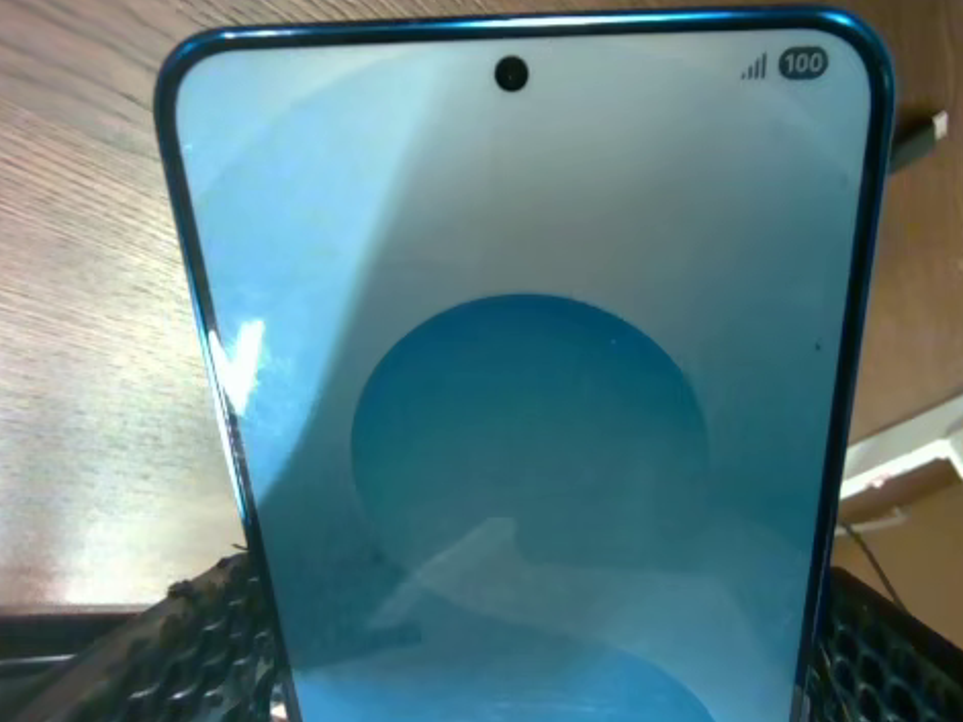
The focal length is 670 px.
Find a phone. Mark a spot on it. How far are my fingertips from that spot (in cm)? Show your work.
Where the fingertips would meet: at (546, 598), depth ≈ 9.5 cm
Phone: at (526, 215), depth ≈ 7.2 cm
Forward = object depth − fingertip depth = 7.2 − 9.5 = -2.3 cm
Right of the fingertips ≈ -0.2 cm
Down from the fingertips ≈ -5.0 cm
Distance = √(forward² + right² + down²) = √((-2.3)² + (-0.2)² + (-5.0)²) = 5.5 cm
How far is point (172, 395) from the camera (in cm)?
22.5
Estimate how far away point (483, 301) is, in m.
0.076
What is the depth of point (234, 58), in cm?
6.8
